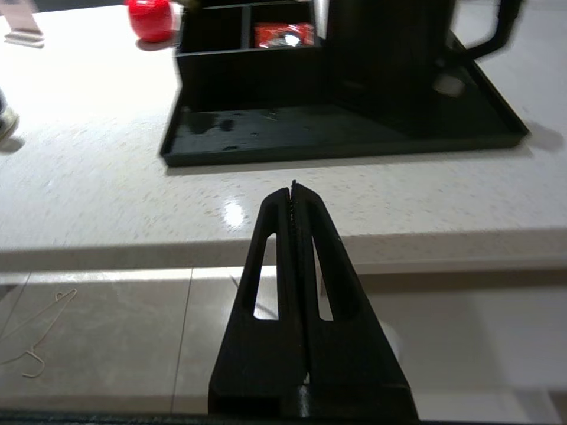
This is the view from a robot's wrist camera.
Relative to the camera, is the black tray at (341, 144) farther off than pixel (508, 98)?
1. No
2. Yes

1. No

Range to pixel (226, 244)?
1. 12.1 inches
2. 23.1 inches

1. 12.1 inches

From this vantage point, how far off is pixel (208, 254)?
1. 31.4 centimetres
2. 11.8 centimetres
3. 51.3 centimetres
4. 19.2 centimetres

1. 31.4 centimetres

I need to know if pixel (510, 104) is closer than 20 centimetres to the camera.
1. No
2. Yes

1. No

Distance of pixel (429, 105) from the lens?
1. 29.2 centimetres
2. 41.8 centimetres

2. 41.8 centimetres

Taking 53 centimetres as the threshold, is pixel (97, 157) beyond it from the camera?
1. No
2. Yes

1. No

